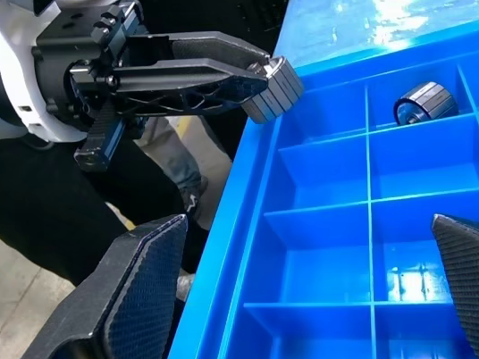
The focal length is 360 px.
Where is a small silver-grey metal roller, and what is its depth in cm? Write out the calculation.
Pixel: (285, 89)
Opposite edges: (241, 105), (295, 71)
Span in pixels = sqrt((295 - 241)^2 + (105 - 71)^2) = 64 px
True span: about 3.2 cm
Depth = focal length * true span / span in pixels = 360 * 3.2 / 64 = 18.0 cm
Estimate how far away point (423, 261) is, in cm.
17.3
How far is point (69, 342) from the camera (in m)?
0.057
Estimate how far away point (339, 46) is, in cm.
36.8
